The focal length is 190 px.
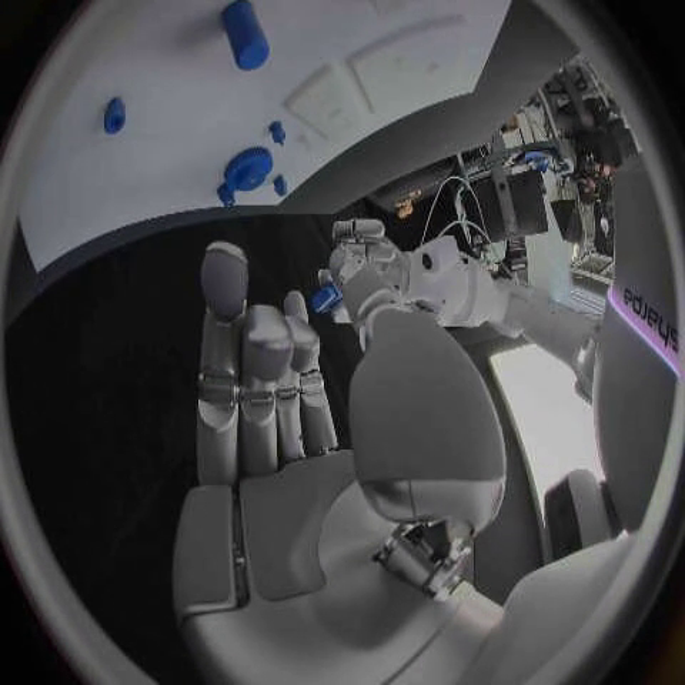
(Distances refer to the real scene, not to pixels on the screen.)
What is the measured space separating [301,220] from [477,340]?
2.339 m

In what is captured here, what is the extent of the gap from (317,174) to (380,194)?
3.769ft

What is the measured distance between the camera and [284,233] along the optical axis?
1.044 m

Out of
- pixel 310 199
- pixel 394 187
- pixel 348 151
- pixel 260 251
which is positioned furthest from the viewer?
pixel 394 187

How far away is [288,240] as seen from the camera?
106.5 centimetres

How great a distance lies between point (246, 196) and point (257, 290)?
1.973ft

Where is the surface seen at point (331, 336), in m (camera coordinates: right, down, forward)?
(-0.042, -0.027, 1.268)

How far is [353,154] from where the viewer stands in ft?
1.012

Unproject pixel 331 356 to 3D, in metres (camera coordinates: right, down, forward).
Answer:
(-0.041, 0.076, 1.229)

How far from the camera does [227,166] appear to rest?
167mm

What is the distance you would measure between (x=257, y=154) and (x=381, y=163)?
13.95 inches

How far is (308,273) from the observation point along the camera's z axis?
1.185 metres

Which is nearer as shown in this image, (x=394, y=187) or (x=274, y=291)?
(x=274, y=291)

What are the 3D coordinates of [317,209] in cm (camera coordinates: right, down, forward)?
(-6.4, -32.7, 54.1)

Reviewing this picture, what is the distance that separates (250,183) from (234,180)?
21 millimetres

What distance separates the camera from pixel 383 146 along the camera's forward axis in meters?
0.310

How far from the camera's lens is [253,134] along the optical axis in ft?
0.481

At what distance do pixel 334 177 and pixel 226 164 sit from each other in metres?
0.282

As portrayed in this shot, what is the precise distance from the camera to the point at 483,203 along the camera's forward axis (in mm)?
859

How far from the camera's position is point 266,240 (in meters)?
0.904

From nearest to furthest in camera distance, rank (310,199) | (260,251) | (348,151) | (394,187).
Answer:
(348,151)
(310,199)
(260,251)
(394,187)

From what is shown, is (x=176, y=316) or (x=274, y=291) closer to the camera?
(x=176, y=316)
